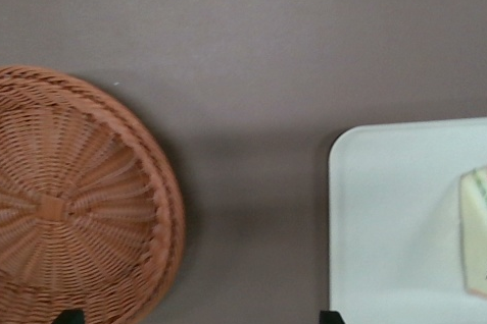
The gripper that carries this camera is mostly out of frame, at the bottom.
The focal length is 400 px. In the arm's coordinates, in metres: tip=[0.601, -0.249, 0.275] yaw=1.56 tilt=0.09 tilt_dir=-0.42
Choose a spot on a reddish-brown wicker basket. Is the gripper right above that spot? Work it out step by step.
Reddish-brown wicker basket: at (44, 209)
Where the gripper would land: (230, 175)
Gap right in the image ≈ -0.203 m
Gap up in the image ≈ -0.033 m
Image right, in the arm's axes = (cos(yaw), sin(yaw)) = (cos(1.56), sin(1.56)) = (0.011, 1.000)
Image up, in the arm's axes = (-sin(yaw), cos(yaw)) = (-1.000, 0.011)
Move = gap right · image right + gap up · image up = -0.203 · (0.011, 1.000) + (-0.033) · (-1.000, 0.011) = (0.031, -0.203) m
Goal = tip + move = (0.601, -0.249) + (0.031, -0.203) = (0.632, -0.452) m
Length of the move = √(0.031² + (-0.203)²) = 0.205 m
Lined up (within 0.02 m)? 0.205 ≥ 0.02, so no
